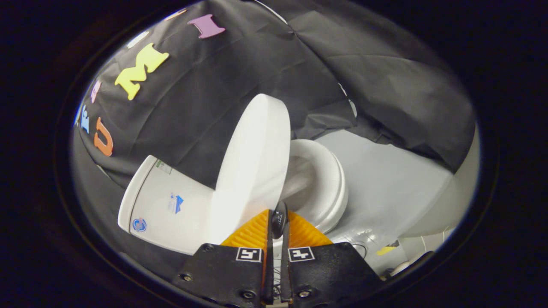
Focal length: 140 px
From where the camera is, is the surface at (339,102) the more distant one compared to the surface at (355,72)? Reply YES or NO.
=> YES
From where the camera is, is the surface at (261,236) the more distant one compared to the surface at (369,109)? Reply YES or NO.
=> NO
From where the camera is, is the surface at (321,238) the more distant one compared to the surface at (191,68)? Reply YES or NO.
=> NO
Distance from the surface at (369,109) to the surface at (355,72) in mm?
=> 234 millimeters
